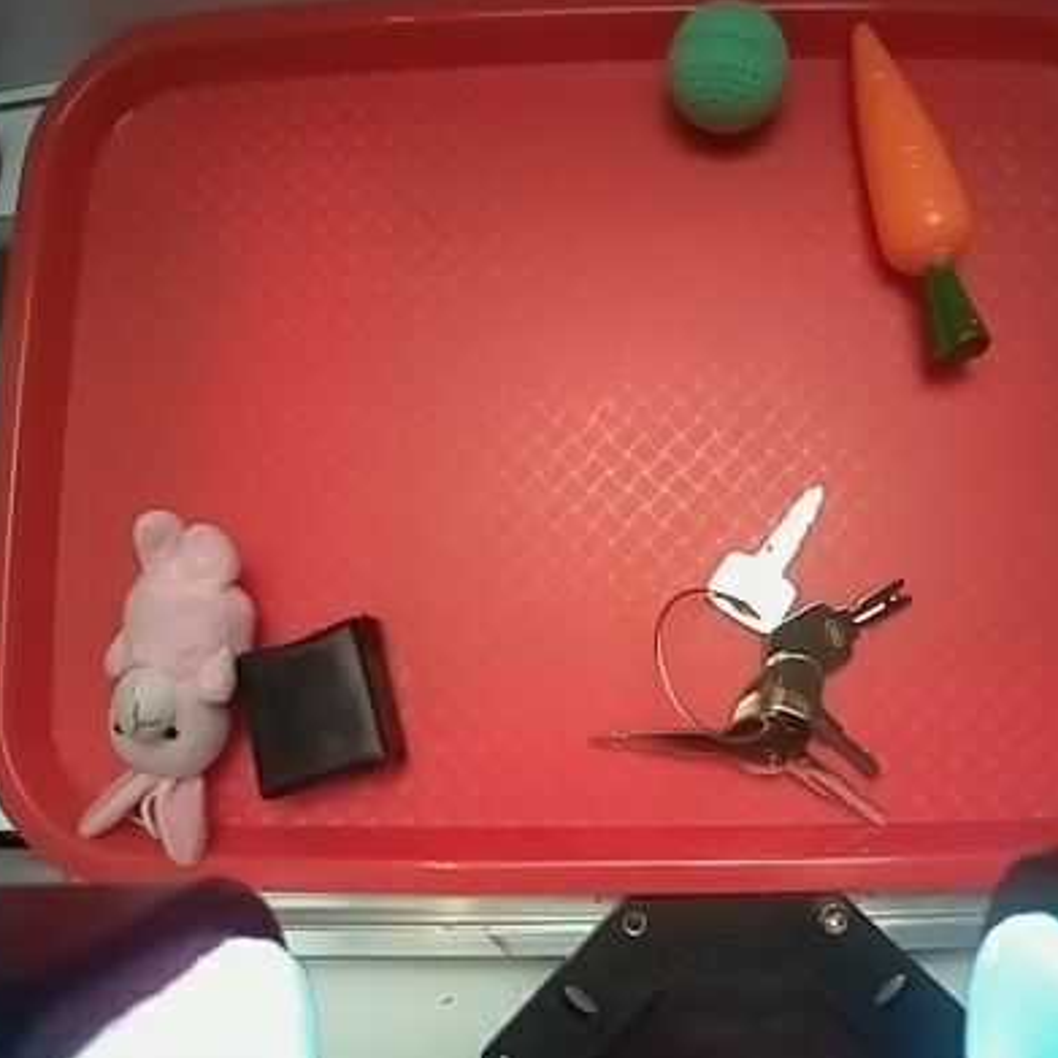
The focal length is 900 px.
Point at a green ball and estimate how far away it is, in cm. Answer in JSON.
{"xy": [729, 69], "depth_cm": 28.9}
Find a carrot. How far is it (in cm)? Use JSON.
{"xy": [913, 182], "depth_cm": 28.9}
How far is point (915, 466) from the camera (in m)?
0.300
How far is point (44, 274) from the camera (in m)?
0.303
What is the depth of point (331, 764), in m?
0.279
